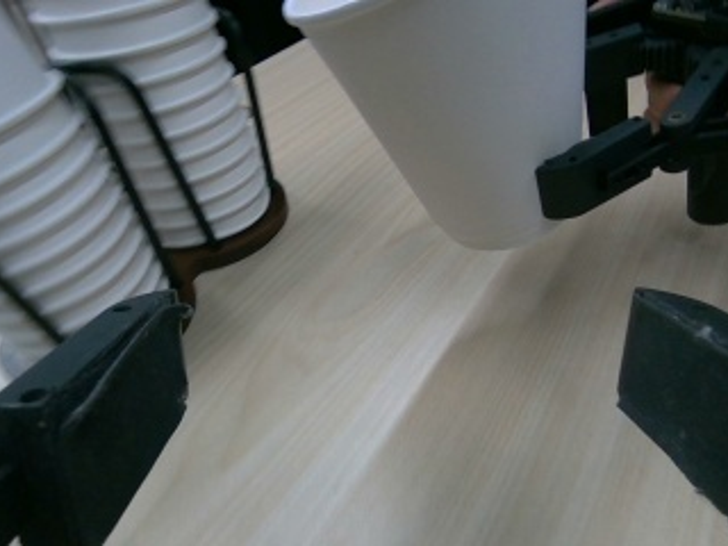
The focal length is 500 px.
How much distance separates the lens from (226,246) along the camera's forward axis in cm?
30.5

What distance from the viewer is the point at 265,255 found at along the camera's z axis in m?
0.313

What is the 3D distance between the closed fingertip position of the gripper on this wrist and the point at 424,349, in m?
0.134

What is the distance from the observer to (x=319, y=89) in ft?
1.655

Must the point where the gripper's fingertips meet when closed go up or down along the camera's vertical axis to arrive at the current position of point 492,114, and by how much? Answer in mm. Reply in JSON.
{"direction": "up", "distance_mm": 57}

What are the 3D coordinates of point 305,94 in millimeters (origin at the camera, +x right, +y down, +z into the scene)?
(-59, -180, 499)

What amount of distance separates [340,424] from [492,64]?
0.154 meters

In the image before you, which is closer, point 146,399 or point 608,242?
point 146,399

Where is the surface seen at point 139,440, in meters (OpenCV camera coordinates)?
(-0.034, 0.025, 0.075)

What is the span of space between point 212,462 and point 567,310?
0.183m

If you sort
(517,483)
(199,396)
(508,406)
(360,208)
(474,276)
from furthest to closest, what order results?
(360,208) → (474,276) → (199,396) → (508,406) → (517,483)

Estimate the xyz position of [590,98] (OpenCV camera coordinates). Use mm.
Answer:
(102, -79, 222)

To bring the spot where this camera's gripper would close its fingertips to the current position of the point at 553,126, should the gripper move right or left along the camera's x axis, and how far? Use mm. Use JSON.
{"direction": "right", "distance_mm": 54}

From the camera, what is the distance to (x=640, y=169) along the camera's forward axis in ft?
0.553

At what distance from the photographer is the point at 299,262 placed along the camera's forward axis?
0.997 feet

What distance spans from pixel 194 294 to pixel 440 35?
0.210m

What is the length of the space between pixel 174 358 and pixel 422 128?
111 mm

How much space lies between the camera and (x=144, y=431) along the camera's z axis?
0.076 meters

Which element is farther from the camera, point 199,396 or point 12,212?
point 199,396

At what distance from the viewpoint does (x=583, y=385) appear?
216mm

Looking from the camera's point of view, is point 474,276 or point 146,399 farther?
point 474,276

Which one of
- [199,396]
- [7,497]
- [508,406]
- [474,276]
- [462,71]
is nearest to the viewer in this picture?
[7,497]

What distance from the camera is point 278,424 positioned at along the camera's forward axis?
221 mm

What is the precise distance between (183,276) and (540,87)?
221 millimetres

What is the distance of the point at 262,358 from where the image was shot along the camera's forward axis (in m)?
0.250

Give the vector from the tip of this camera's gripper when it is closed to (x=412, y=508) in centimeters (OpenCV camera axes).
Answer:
(0.9, 8.2, 7.3)

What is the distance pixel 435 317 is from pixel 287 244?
0.114 metres
